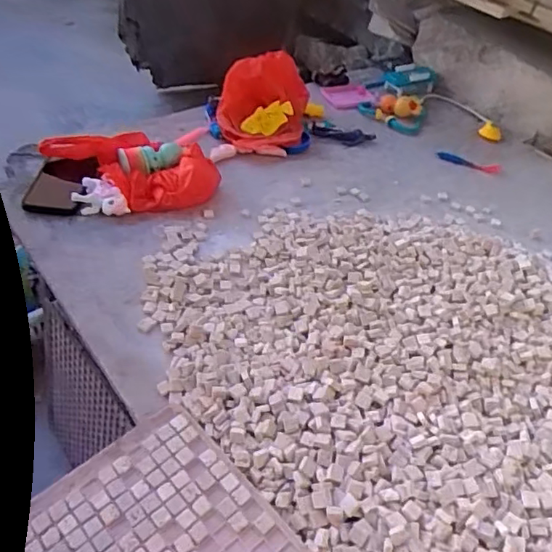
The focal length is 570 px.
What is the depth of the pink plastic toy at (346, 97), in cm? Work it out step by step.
Edges: (325, 99), (372, 94)
True span ≈ 10.1 cm
Apparent span = √((372 - 325)² + (99 - 94)²) = 47 px
Distance = focal length · true span / apparent span = 570 · 10.1 / 47 = 122.5 cm
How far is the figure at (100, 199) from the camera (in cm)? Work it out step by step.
Edges: (70, 198), (125, 198)
True span ≈ 8.2 cm
Apparent span = 125 - 70 = 55 px
Distance = focal length · true span / apparent span = 570 · 8.2 / 55 = 85.0 cm
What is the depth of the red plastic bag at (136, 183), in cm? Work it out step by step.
Edges: (41, 155), (204, 155)
True span ≈ 24.8 cm
Apparent span = 204 - 41 = 163 px
Distance = focal length · true span / apparent span = 570 · 24.8 / 163 = 86.7 cm
